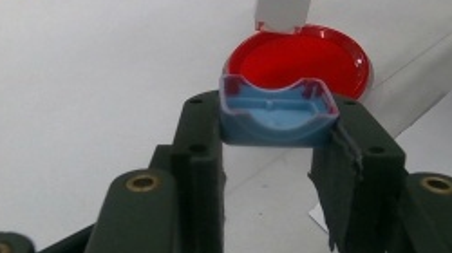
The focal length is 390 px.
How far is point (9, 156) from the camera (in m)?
0.209
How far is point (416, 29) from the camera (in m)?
0.244
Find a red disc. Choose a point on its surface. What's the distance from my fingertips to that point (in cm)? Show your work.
Where the fingertips would meet: at (259, 145), depth ~ 10.8 cm
Red disc: at (275, 58), depth ~ 21.8 cm
Ahead = object depth - fingertip depth = 21.8 - 10.8 = 11.0 cm
Right of the fingertips ~ 1.4 cm
Down from the fingertips ~ -5.3 cm
Total distance = sqrt(ahead**2 + right**2 + down**2) = sqrt(11.0**2 + 1.4**2 + (-5.3)**2) = 12.3 cm
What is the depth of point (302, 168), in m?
0.187
